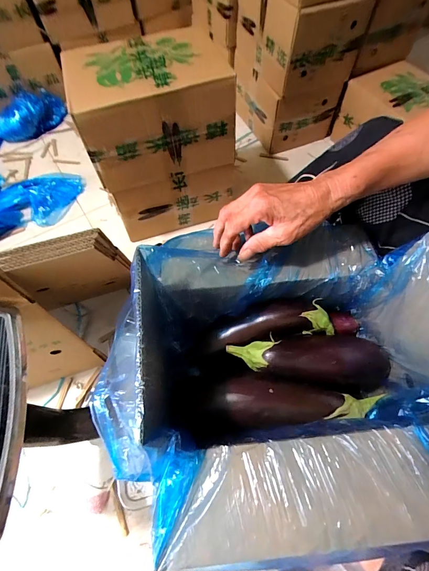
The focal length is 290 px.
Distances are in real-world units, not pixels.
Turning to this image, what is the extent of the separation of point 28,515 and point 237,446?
482 mm

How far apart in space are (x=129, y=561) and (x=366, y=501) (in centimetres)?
44.8

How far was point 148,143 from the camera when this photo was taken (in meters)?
0.552

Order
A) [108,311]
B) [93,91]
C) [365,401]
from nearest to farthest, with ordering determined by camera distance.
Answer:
[365,401], [93,91], [108,311]

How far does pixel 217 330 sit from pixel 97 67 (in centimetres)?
51.2

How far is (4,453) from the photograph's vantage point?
291 mm

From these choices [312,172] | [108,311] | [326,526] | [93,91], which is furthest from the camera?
[108,311]

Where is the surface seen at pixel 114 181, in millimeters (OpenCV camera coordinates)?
(-205, -214, 598)

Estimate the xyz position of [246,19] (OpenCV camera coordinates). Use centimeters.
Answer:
(8.3, -70.0, 76.7)

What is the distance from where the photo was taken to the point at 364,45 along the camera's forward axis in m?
0.749

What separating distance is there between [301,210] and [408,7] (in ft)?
2.746

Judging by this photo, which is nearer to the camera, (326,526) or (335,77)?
(326,526)

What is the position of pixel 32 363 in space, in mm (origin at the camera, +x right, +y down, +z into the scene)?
(-313, 134, 502)

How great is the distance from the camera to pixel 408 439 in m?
0.279

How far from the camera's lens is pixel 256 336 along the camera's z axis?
1.310ft

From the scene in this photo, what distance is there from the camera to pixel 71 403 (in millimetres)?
604

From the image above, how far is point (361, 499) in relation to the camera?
25.7cm

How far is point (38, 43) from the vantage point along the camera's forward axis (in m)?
0.880

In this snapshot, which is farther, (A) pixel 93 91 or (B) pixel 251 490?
(A) pixel 93 91

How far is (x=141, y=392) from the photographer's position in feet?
0.747

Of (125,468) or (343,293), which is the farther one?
(343,293)

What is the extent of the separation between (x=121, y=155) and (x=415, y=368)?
0.578 meters

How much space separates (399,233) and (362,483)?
30.7 cm
